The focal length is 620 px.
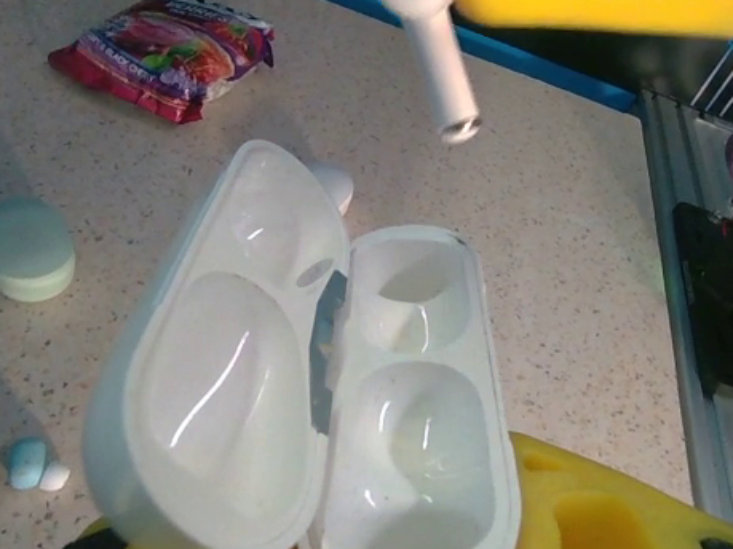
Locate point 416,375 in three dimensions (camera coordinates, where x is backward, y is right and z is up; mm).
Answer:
(-72, 6, -12)

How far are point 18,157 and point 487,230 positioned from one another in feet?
1.041

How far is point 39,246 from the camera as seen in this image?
1.076ft

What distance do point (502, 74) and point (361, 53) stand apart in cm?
15.0

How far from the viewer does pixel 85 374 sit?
31.7 centimetres

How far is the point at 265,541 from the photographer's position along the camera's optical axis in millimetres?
54

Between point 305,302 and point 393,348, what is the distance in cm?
1.2

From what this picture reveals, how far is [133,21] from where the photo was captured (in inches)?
17.78

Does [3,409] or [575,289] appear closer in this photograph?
[3,409]

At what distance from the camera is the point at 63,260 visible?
32.7 centimetres

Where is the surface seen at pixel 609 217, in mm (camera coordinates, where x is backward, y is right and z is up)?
(-505, 203, 47)

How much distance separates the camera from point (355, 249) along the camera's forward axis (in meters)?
0.087

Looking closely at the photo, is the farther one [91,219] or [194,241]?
[91,219]

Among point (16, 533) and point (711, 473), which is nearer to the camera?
point (16, 533)

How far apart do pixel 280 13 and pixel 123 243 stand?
329 mm

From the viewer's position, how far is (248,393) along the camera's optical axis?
63mm

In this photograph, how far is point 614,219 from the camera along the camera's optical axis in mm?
505
